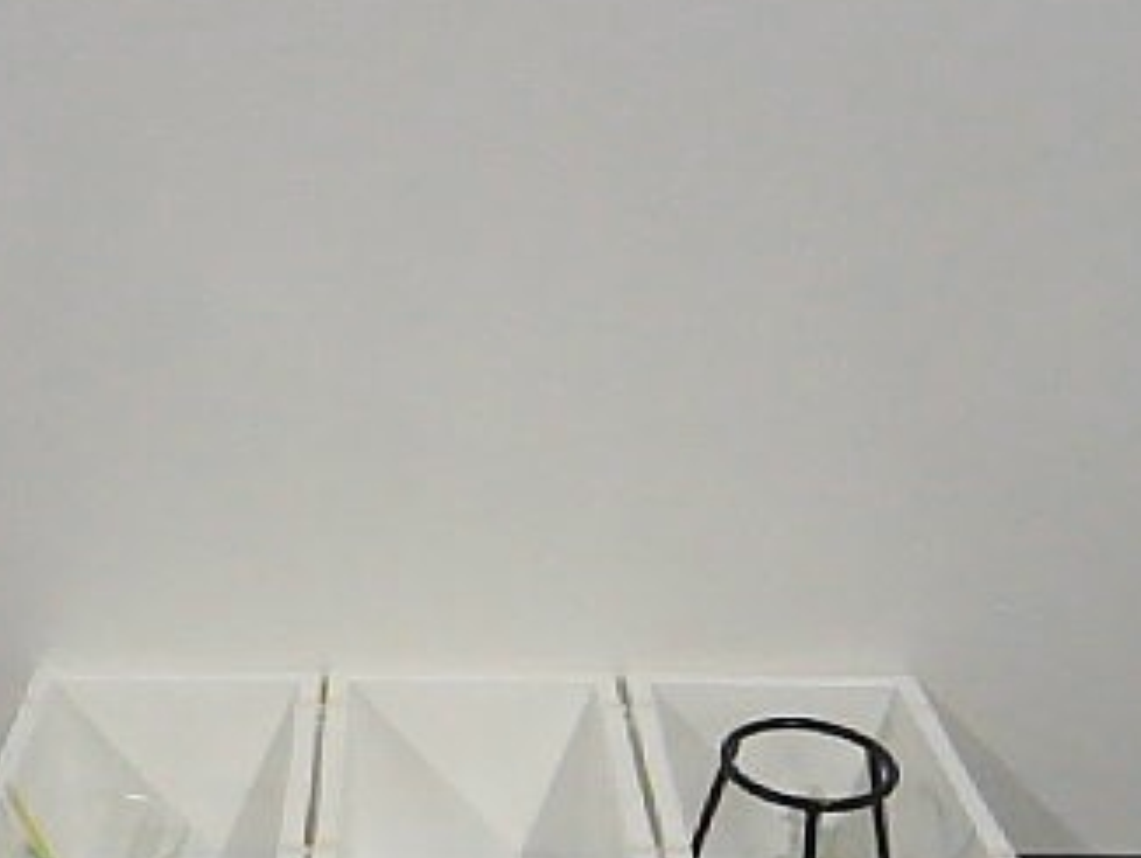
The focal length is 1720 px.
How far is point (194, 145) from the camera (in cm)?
80.9
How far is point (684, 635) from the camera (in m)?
0.909
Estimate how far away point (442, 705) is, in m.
0.917
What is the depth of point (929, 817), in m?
0.857
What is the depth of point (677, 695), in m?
0.911
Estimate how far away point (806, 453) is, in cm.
86.7
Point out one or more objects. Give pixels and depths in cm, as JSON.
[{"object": "black wire tripod stand", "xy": [806, 765], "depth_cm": 92.0}]
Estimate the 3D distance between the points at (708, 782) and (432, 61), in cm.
39.6
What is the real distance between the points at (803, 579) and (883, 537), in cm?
4.6
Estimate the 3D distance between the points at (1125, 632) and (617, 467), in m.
0.293
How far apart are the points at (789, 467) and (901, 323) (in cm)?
8.7
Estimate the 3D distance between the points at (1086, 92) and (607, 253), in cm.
23.2
